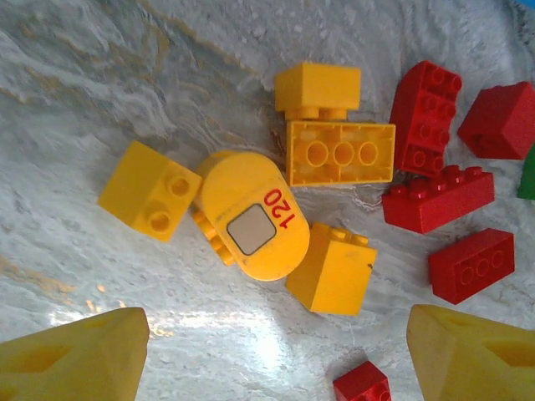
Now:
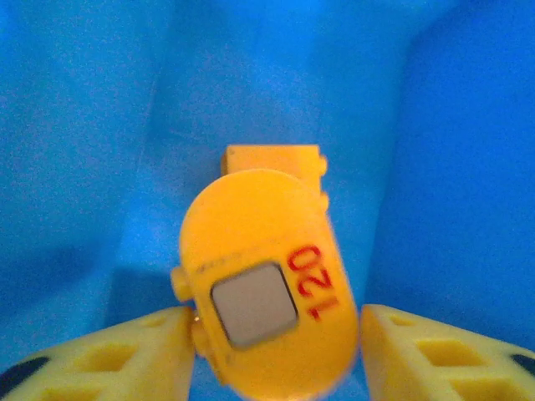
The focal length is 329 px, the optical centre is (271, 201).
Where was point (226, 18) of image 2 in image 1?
out of view
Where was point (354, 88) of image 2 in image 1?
out of view
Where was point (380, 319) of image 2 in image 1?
on the gripper
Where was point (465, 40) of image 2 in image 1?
out of view
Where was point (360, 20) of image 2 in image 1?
out of view
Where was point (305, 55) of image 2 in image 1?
out of view
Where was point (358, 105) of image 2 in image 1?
out of view
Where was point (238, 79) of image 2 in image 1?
out of view
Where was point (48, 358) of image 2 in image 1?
on the gripper
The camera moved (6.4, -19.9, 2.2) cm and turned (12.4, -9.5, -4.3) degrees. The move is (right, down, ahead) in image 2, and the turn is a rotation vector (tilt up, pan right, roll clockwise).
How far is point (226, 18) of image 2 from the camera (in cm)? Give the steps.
In image 1: out of view, so can't triangulate
Estimated depth ≈ 16.1 cm
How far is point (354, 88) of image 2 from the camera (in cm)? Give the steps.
In image 1: out of view, so can't triangulate
Estimated depth ≈ 17.5 cm
